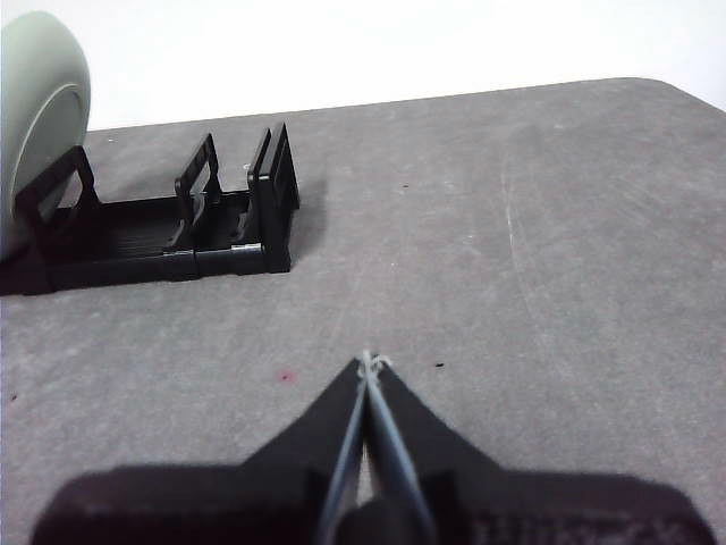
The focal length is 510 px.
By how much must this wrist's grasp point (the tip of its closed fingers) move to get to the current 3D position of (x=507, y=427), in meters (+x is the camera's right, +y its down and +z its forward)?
(0.067, 0.052, 0.120)

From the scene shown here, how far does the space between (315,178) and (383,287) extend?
212mm

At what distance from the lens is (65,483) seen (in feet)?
0.81

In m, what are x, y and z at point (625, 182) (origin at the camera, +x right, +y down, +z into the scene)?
(0.228, -0.080, 0.462)

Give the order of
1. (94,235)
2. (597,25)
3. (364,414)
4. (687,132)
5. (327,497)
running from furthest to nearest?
(597,25) → (687,132) → (94,235) → (364,414) → (327,497)

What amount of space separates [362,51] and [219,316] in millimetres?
490

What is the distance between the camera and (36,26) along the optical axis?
13.28 inches

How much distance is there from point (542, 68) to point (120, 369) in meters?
0.66

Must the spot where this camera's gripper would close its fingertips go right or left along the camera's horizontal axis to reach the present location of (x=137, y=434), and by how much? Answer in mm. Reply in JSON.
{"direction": "left", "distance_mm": 122}

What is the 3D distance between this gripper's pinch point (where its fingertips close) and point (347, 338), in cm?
18.6

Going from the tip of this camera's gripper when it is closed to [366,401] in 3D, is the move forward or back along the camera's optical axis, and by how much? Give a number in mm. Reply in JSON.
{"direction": "back", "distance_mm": 23}

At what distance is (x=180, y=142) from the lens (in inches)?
25.87

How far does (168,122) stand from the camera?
2.411 feet

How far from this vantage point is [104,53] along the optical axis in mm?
686

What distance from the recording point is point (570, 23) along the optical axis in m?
0.68

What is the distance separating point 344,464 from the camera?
0.289ft

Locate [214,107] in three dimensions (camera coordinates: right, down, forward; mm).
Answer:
(-224, -233, 732)

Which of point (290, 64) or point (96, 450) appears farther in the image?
point (290, 64)

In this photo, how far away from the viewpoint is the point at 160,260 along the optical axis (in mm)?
382

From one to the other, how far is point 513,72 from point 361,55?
214 mm

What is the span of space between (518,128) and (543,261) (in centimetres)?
28.1

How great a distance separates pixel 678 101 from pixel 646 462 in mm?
559

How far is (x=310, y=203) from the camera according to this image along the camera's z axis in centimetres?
48.3

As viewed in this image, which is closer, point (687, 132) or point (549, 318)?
point (549, 318)

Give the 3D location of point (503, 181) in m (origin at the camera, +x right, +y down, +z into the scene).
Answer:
(0.125, -0.085, 0.487)

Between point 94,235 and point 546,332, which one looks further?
point 94,235

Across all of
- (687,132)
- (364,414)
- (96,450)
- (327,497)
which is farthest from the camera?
(687,132)
